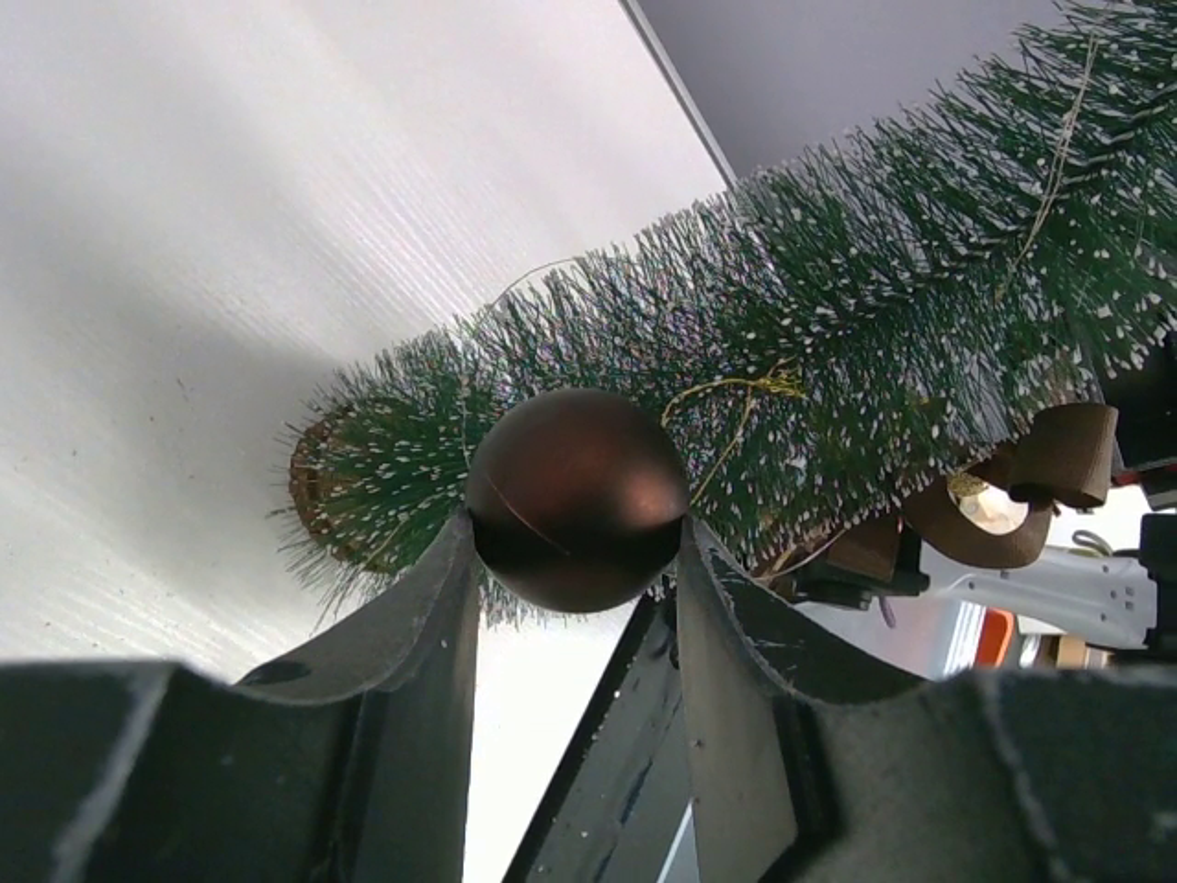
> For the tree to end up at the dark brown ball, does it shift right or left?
left
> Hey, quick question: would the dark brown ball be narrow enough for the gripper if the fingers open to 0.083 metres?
yes
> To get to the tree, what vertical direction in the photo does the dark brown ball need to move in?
up
